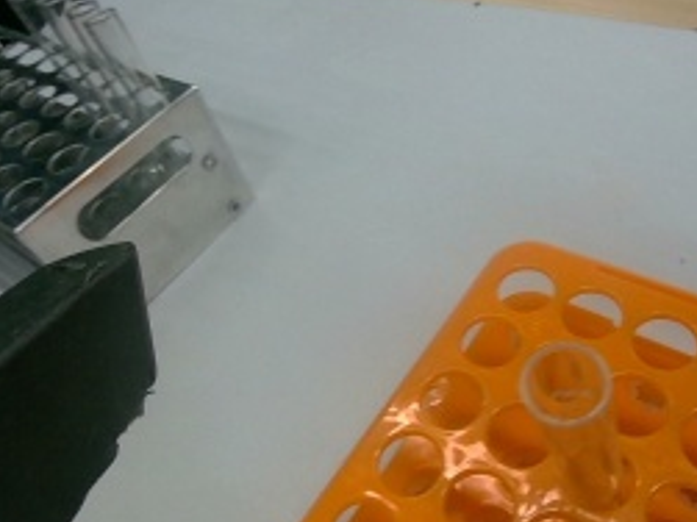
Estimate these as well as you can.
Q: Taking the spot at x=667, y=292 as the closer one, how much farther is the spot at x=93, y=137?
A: 10.6 cm.
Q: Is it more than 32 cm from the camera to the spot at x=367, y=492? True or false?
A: False.
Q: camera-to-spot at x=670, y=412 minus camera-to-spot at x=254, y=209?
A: -18.0 cm.
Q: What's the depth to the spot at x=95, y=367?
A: 7.7 cm.
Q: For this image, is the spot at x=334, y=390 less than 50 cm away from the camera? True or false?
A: True.
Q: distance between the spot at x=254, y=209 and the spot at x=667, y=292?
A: 22.0 cm.
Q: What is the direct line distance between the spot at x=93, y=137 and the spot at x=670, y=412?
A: 25.6 cm.
